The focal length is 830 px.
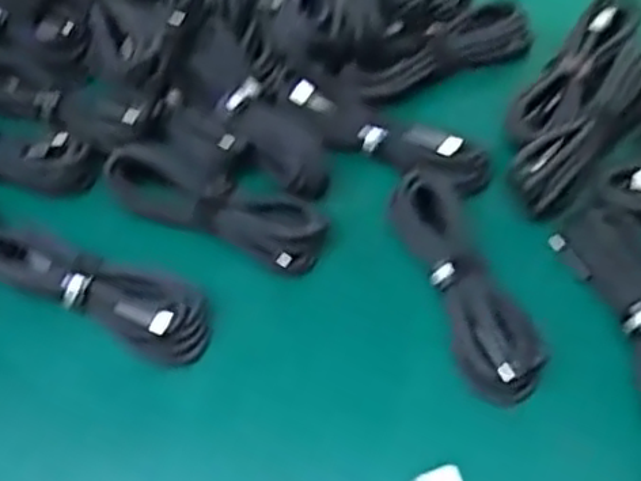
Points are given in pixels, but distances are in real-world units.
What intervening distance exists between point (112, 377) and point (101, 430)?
0.92 inches

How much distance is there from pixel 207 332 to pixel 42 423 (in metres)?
0.082

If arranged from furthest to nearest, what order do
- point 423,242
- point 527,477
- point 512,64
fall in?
point 512,64 → point 423,242 → point 527,477

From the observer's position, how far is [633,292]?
361 millimetres

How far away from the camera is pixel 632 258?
0.365 m

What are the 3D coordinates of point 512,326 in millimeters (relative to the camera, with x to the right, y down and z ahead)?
(82, 37, 354)

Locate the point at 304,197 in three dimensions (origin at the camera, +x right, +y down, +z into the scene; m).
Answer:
(-0.007, -0.020, 0.395)

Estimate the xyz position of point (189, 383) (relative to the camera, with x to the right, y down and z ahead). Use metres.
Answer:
(-0.058, 0.064, 0.366)

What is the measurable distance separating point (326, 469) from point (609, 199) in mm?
178

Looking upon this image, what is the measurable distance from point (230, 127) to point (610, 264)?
0.190 m

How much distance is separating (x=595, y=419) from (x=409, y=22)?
22.7 centimetres

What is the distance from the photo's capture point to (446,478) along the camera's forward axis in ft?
1.118

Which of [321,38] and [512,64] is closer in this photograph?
[321,38]

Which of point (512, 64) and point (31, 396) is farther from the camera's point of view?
point (512, 64)

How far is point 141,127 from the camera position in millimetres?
423

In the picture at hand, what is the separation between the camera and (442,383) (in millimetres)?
366

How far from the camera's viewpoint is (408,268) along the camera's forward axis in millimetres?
385

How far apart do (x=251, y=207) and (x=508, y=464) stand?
163mm

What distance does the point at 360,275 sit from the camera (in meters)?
0.385

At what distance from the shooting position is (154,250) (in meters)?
0.389

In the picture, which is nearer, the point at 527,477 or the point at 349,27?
the point at 527,477

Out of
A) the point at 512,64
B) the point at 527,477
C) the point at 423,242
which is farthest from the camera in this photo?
the point at 512,64

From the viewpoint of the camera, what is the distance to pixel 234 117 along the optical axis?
41.2 cm
